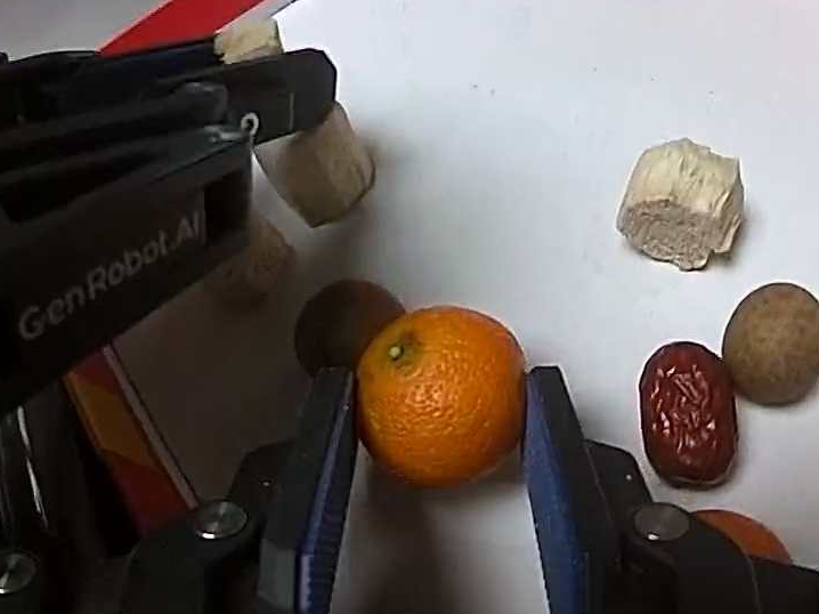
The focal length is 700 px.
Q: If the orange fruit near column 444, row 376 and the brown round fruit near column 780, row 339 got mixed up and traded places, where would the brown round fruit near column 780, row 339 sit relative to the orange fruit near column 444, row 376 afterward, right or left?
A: left
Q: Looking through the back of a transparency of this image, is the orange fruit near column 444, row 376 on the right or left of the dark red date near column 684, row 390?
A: right
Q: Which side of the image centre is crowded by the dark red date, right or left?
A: right
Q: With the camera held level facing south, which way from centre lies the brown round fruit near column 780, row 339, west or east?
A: west
